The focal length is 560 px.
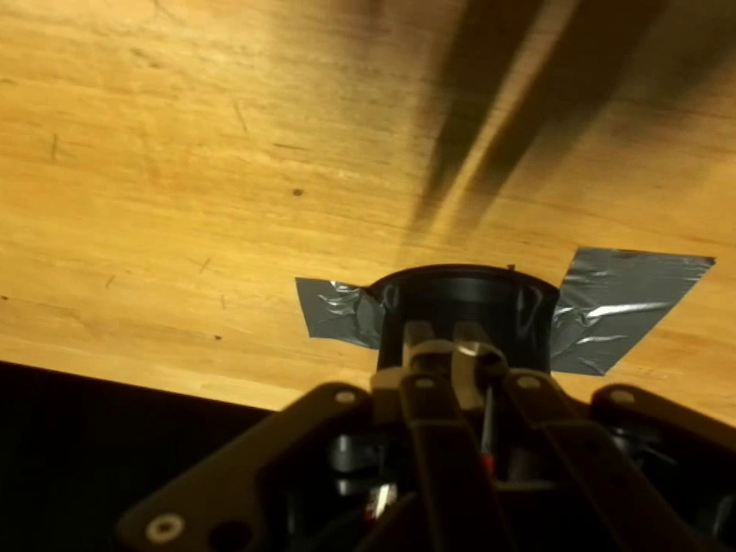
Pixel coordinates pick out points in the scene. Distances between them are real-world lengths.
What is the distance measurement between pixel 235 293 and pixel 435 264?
0.374 feet

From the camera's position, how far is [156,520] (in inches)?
3.29

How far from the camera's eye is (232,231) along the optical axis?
0.241 metres

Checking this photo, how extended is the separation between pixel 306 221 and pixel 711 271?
6.32 inches

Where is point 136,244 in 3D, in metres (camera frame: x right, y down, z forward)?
(-0.110, -0.015, 0.264)

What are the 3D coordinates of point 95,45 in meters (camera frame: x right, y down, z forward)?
(-0.080, -0.067, 0.162)

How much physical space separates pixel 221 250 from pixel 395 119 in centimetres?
11.9

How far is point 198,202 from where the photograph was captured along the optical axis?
0.741 ft

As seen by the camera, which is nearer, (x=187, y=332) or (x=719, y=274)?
(x=719, y=274)

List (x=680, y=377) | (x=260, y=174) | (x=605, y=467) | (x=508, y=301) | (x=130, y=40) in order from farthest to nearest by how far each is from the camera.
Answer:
(x=680, y=377) > (x=508, y=301) > (x=260, y=174) > (x=130, y=40) > (x=605, y=467)

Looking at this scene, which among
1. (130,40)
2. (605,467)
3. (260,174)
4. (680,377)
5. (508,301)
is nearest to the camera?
(605,467)

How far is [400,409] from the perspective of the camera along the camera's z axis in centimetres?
11.9

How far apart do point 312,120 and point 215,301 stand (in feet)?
0.535

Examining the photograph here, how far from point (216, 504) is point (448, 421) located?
43mm

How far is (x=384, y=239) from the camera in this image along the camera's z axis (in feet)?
0.765

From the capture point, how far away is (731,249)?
21.2cm

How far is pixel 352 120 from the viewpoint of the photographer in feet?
0.579

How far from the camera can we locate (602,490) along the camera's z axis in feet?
0.285

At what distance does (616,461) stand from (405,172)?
0.123 metres

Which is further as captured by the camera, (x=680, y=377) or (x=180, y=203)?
(x=680, y=377)

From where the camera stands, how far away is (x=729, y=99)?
0.507ft

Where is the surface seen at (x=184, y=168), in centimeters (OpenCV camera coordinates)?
(-6.9, -4.0, 20.8)
